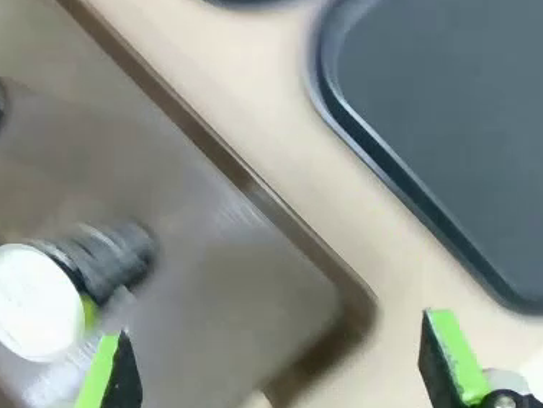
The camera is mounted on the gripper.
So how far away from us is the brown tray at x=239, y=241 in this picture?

32.0 centimetres.

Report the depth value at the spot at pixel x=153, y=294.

33.1 centimetres.

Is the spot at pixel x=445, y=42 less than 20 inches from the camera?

Yes.

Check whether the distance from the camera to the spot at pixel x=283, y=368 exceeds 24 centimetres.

Yes.

